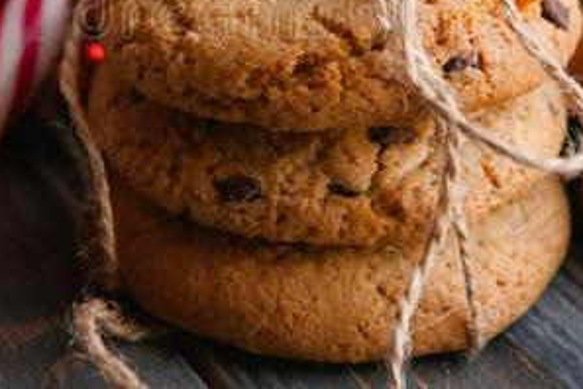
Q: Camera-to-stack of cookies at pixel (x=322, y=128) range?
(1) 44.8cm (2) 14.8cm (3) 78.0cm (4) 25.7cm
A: (4) 25.7cm
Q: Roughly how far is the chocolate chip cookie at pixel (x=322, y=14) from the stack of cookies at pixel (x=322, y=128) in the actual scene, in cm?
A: 1.5cm
